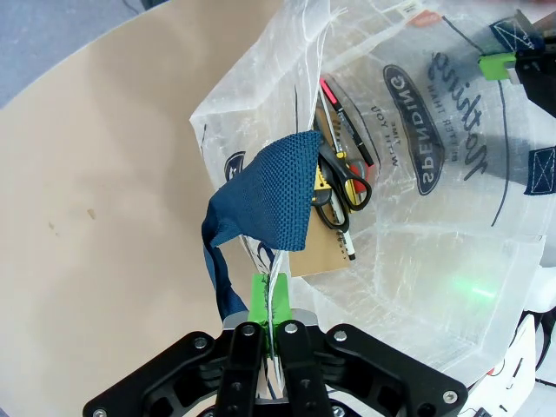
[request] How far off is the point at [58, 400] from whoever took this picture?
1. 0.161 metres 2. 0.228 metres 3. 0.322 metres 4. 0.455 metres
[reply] 3
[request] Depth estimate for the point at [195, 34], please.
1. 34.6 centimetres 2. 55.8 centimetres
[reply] 1
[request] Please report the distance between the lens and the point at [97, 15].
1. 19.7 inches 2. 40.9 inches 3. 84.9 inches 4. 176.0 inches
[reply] 2
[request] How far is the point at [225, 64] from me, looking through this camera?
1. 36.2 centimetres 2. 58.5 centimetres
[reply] 1
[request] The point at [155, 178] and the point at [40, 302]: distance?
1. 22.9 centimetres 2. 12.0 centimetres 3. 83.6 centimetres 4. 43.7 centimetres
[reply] 1
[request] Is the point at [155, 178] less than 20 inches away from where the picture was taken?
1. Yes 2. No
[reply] 1
